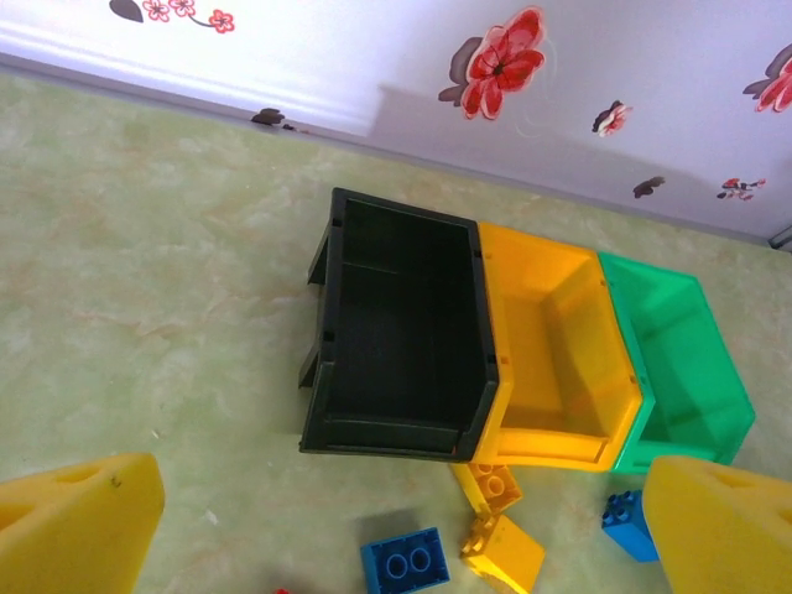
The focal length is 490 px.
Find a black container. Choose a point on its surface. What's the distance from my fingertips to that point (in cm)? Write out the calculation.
Where the fingertips would meet: at (401, 448), depth ~ 9.5 cm
Black container: at (400, 368), depth ~ 38.6 cm
Forward = object depth - fingertip depth = 38.6 - 9.5 = 29.1 cm
Right of the fingertips ~ 0.2 cm
Down from the fingertips ~ 2.7 cm
Total distance = sqrt(forward**2 + right**2 + down**2) = sqrt(29.1**2 + 0.2**2 + 2.7**2) = 29.2 cm
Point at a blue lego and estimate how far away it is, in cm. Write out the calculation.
Pixel: (405, 563)
Edge pixels: (365, 574), (443, 554)
Span in pixels = sqrt((443 - 365)**2 + (574 - 554)**2) = 81 px
Physical span ~ 5.1 cm
Depth = focal length * physical span / span in pixels = 490 * 5.1 / 81 = 30.9 cm
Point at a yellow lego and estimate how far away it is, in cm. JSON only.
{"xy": [499, 551], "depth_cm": 31.1}
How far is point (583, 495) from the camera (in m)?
0.391
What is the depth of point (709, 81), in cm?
50.6
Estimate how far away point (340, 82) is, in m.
0.470
